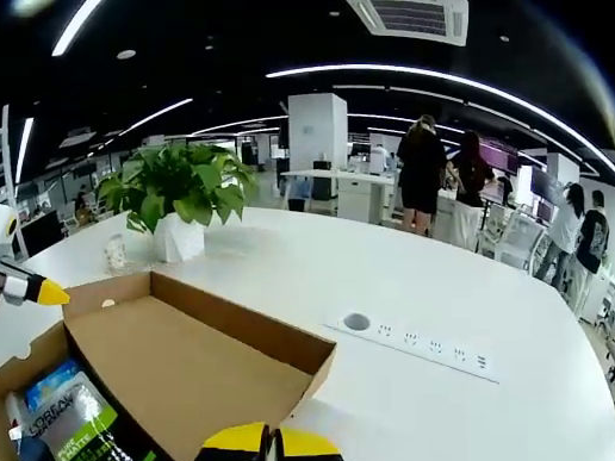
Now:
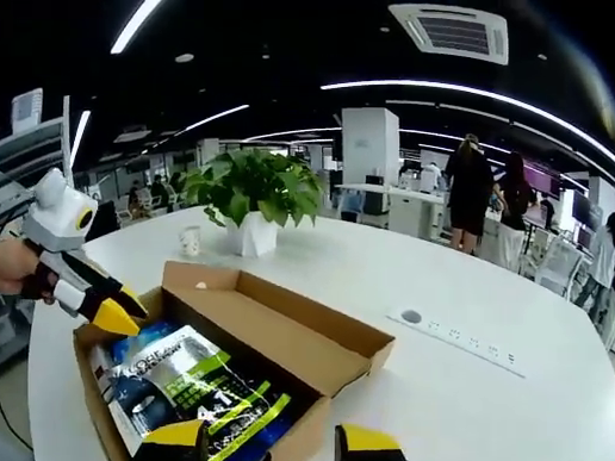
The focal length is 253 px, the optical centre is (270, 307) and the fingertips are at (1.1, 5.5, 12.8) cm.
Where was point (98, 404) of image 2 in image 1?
out of view
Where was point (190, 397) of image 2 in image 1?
out of view
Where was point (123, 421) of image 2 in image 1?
out of view
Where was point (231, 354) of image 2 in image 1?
[121, 408]
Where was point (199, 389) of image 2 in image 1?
[87, 457]
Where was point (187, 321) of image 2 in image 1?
[87, 360]
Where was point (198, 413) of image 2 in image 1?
out of view
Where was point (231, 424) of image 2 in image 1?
out of view
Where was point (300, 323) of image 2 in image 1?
[227, 334]
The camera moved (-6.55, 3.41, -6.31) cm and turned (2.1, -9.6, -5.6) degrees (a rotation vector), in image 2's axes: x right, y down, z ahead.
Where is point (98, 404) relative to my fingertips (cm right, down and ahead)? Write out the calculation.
Match in image 1: out of view, so can't triangulate
Estimated depth ≈ 19.7 cm
Right of the camera ≈ -17.3 cm
Down from the camera ≈ 9.7 cm
Offset = (right, down, depth) − fingertips = (-17.3, 9.7, 19.7) − (1.1, 5.5, 12.8) = (-18.4, 4.2, 6.9) cm
Between the fingers? no
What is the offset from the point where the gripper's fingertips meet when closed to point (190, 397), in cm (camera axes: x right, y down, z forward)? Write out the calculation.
Match in image 1: out of view, so can't triangulate
Estimated depth ≈ 20.4 cm
Right of the camera ≈ -7.0 cm
Down from the camera ≈ 7.9 cm
Offset = (right, down, depth) − fingertips = (-7.0, 7.9, 20.4) − (1.1, 5.5, 12.8) = (-8.1, 2.4, 7.6) cm
Between the fingers? no
